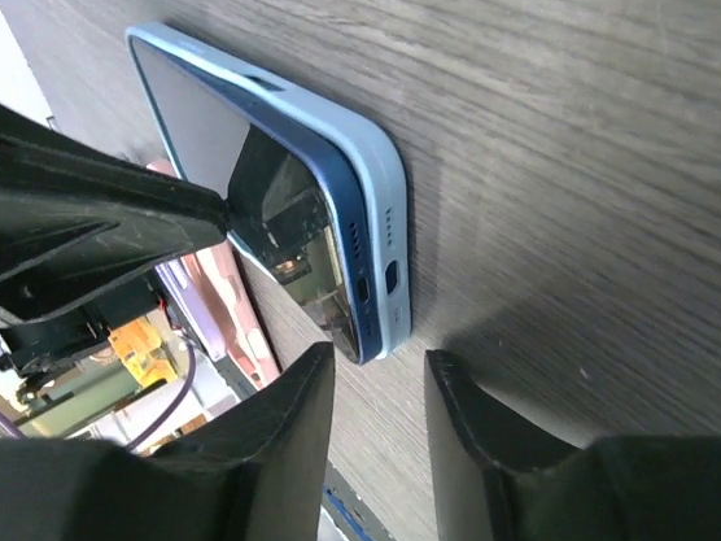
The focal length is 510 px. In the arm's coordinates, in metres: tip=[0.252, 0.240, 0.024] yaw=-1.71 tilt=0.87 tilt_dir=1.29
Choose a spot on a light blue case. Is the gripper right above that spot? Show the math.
Light blue case: pixel (368, 149)
Where the gripper would land: (377, 356)
Offset right in the image: about -0.007 m
Offset up in the image: about 0.062 m
Image right, in the arm's axes = (cos(yaw), sin(yaw)) = (cos(-1.71), sin(-1.71)) = (-0.139, -0.990)
Image up, in the arm's axes = (-sin(yaw), cos(yaw)) = (0.990, -0.139)
Move = offset right * image right + offset up * image up = -0.007 * (-0.139, -0.990) + 0.062 * (0.990, -0.139) = (0.062, -0.002) m
Target = tip + move = (0.252, 0.240) + (0.062, -0.002) = (0.314, 0.238) m
Length of the move = sqrt(0.062^2 + (-0.002)^2) = 0.062 m
Lined up (within 0.02 m)? 0.062 >= 0.02, so no
